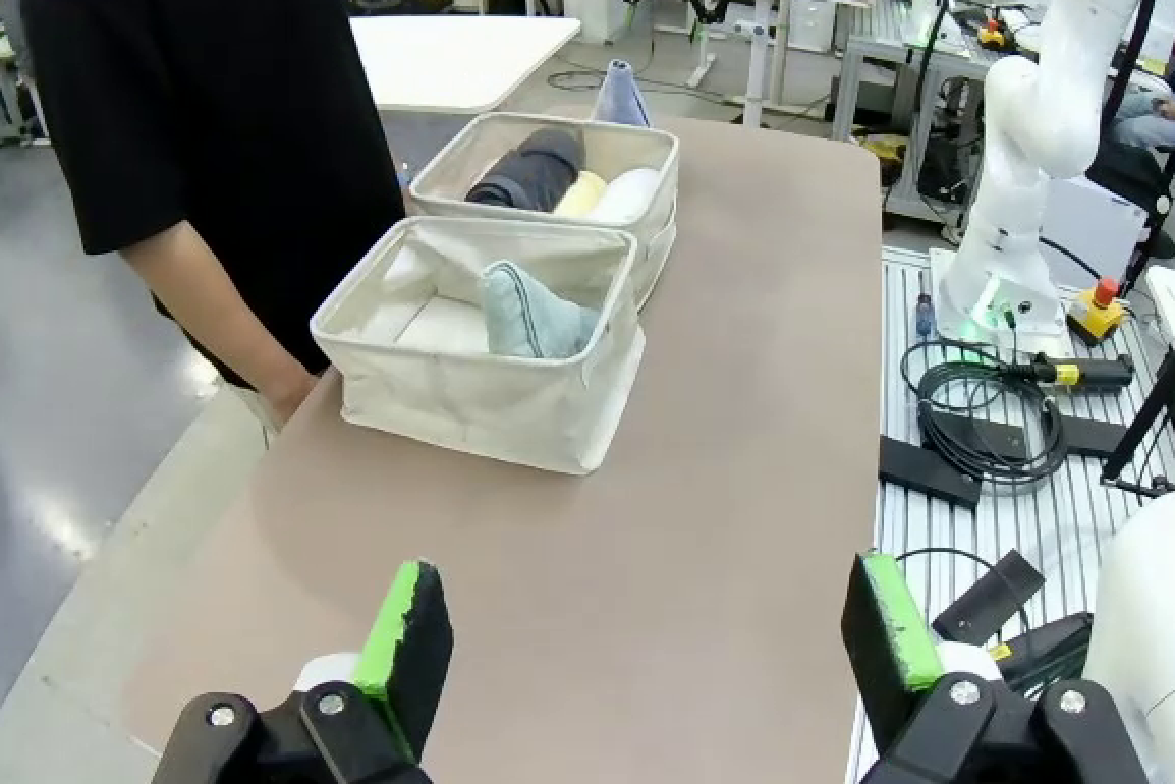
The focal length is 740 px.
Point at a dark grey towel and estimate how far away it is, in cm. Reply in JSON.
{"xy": [534, 176], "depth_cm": 81.9}
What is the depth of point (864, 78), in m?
3.229
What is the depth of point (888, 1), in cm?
281.7
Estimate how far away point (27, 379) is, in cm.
202.6
